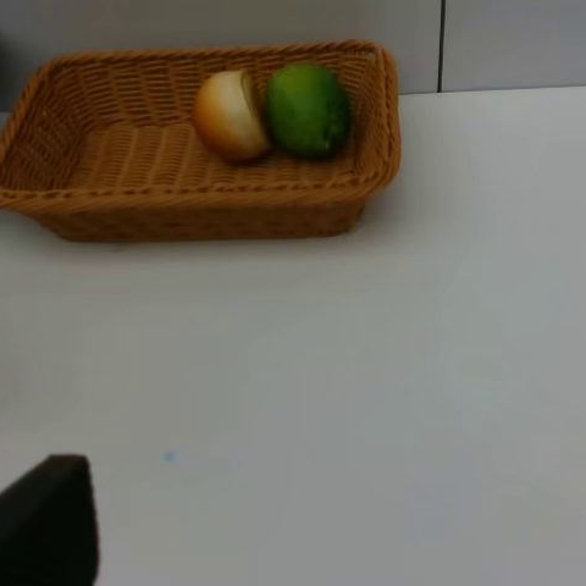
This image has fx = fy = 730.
viewer distance to the green fruit ... 52.2 centimeters
the tan basket camera range ... 58.2 centimeters
the green fruit span across ... 6.1 centimeters
